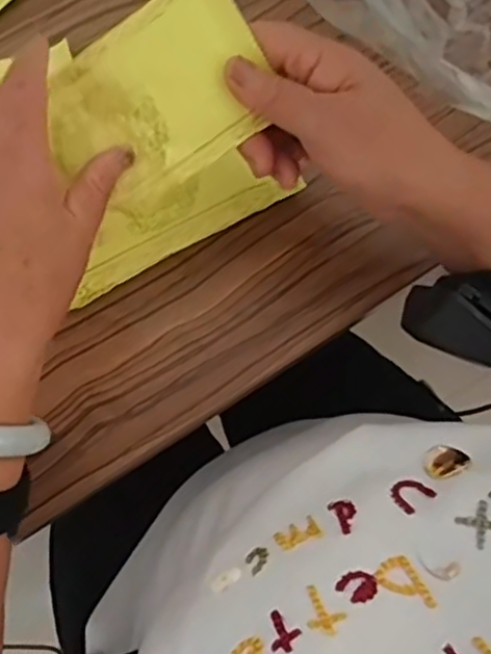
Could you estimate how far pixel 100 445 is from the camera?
1.329 feet

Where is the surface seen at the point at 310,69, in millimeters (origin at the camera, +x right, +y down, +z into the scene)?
(31, -126, 346)

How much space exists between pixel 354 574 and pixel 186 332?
189mm

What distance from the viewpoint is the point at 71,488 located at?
399 mm

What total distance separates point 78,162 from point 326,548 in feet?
0.73

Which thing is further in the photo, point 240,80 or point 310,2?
point 310,2

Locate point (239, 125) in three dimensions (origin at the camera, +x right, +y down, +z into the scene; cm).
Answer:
(-0.4, -10.4, 36.2)

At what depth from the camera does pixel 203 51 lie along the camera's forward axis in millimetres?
350

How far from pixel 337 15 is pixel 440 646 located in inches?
14.96

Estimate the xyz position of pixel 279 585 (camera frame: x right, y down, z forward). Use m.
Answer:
(0.012, 0.100, 0.282)

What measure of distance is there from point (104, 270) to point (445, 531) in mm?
233

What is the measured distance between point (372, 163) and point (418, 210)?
36 mm

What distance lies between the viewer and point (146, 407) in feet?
1.37

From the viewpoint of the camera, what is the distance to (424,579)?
283 millimetres

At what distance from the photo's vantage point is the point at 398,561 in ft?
0.95

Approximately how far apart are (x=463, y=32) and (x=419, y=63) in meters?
0.08

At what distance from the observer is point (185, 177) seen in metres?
0.37

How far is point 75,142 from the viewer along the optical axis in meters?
0.36

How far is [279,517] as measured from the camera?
12.74 inches
